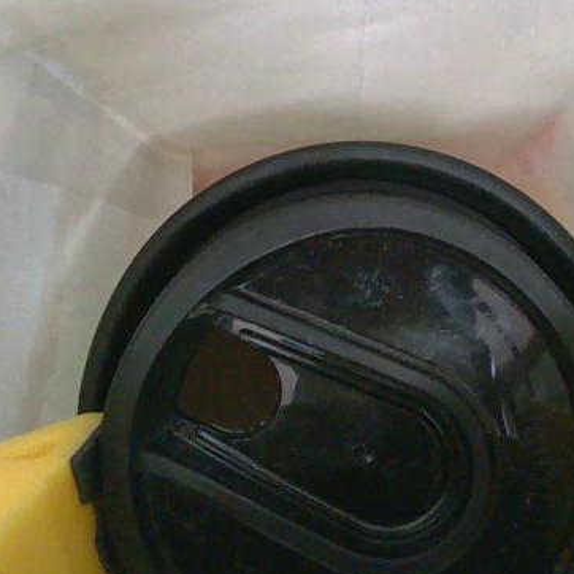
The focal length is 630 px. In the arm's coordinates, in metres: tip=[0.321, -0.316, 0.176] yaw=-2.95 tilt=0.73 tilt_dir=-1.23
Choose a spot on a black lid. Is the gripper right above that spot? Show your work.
Black lid: at (495, 313)
Going straight down, the gripper lands at: (363, 446)
Gap right in the picture ≈ 0.021 m
Gap up in the picture ≈ 0.018 m
Picture right, in the arm's axes = (cos(yaw), sin(yaw)) = (cos(-2.95), sin(-2.95)) = (-0.982, -0.190)
Picture up, in the arm's axes = (-sin(yaw), cos(yaw)) = (0.190, -0.982)
Move = gap right × picture right + gap up × picture up = 0.021 × (-0.982, -0.190) + 0.018 × (0.190, -0.982) = (-0.017, -0.022) m
Target = tip + move = (0.321, -0.316) + (-0.017, -0.022) = (0.304, -0.338) m
Length of the move = √((-0.017)² + (-0.022)²) = 0.028 m
Lined up (within 0.02 m)? 0.028 ≥ 0.02, so no
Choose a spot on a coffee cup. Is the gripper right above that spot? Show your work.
Coffee cup: at (360, 376)
Going straight down, the gripper lands at: (363, 446)
Gap right in the picture ≈ 0.002 m
Gap up in the picture ≈ 0.010 m
Picture right, in the arm's axes = (cos(yaw), sin(yaw)) = (cos(-2.95), sin(-2.95)) = (-0.982, -0.190)
Picture up, in the arm's axes = (-sin(yaw), cos(yaw)) = (0.190, -0.982)
Move = gap right × picture right + gap up × picture up = 0.002 × (-0.982, -0.190) + 0.010 × (0.190, -0.982) = (0.000, -0.010) m
Target = tip + move = (0.321, -0.316) + (0.000, -0.010) = (0.321, -0.326) m
Length of the move = √(0.000² + (-0.010)²) = 0.010 m
Lined up (within 0.02 m)? 0.010 < 0.02, so yes
